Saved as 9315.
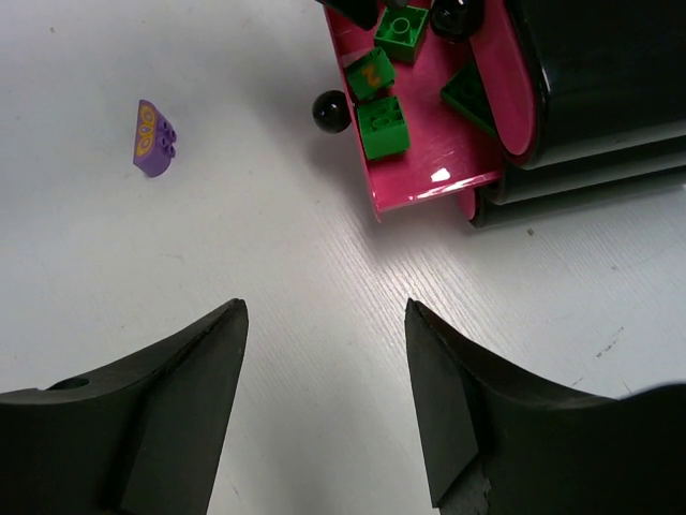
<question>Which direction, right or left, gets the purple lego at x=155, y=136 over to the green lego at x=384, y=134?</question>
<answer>right</answer>
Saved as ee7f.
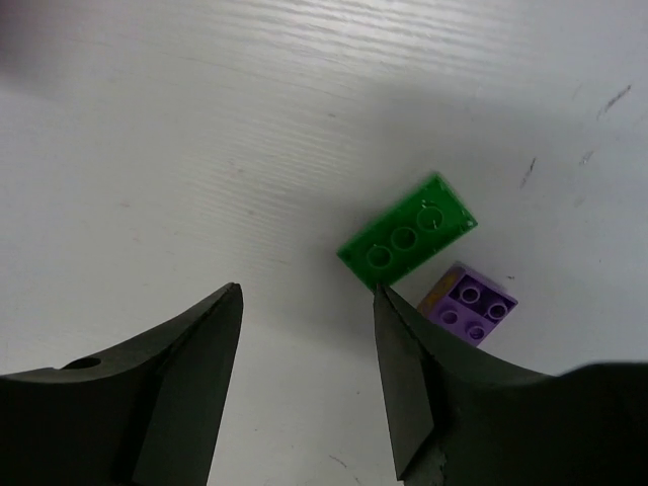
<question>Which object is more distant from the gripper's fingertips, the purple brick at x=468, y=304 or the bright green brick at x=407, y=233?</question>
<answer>purple brick</answer>
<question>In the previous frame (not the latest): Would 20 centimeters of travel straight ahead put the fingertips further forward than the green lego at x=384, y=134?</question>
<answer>Yes</answer>
